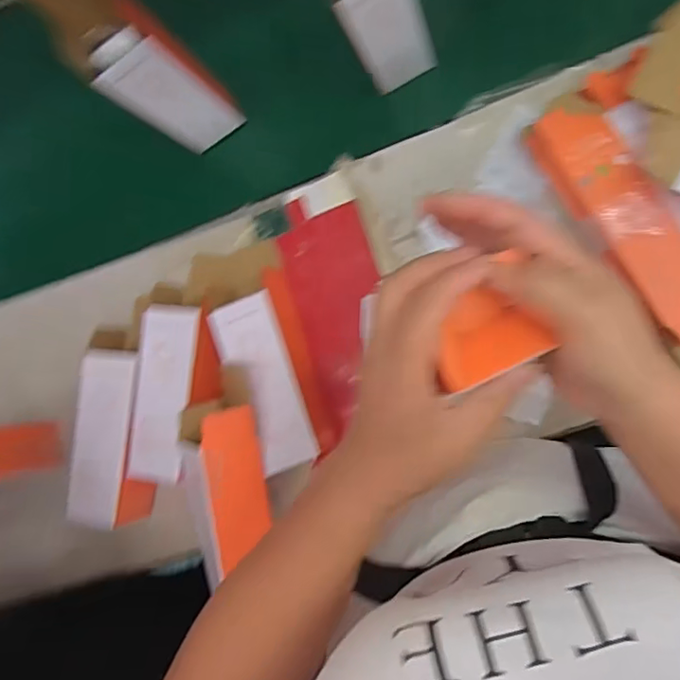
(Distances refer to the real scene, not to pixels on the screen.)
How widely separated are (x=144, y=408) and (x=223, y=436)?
4.93 inches

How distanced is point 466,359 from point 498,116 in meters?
0.381

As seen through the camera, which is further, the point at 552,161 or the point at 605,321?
the point at 552,161

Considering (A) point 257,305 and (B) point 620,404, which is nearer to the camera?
(B) point 620,404

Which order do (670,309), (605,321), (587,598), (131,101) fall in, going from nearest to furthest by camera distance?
1. (587,598)
2. (605,321)
3. (670,309)
4. (131,101)

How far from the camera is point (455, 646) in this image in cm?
22.1

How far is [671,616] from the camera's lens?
0.663 ft

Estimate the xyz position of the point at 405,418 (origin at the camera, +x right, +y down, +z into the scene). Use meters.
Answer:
(0.033, 0.037, 0.268)

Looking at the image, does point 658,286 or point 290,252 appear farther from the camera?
point 290,252

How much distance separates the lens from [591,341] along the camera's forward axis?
0.248 m

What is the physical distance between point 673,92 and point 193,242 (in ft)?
1.710

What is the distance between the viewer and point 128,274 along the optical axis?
69.1cm

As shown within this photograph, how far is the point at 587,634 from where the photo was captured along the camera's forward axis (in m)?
0.208

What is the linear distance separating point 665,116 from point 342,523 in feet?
1.273

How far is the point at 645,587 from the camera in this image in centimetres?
21.4

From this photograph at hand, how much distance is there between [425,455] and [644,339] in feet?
0.393

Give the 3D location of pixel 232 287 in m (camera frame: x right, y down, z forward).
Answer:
(-0.118, -0.061, 0.631)

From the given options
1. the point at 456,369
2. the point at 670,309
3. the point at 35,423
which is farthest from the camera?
the point at 35,423

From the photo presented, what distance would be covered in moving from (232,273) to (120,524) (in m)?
0.289

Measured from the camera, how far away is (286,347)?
561mm

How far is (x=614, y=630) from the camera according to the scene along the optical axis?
205mm

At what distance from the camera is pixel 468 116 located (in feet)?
1.835

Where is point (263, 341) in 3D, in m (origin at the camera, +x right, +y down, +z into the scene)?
(-0.074, -0.001, 0.566)
